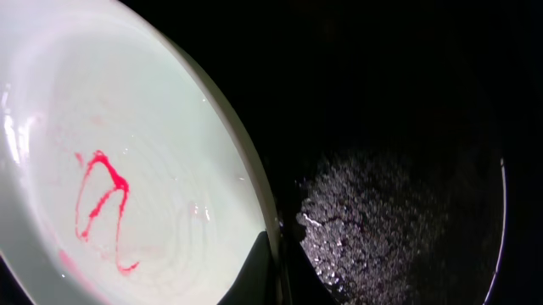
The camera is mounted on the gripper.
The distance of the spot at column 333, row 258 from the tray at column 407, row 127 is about seven centimetres.
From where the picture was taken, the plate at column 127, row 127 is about twelve centimetres away.
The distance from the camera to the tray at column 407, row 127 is eleven centimetres.
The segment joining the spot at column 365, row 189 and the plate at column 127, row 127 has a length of eleven centimetres.
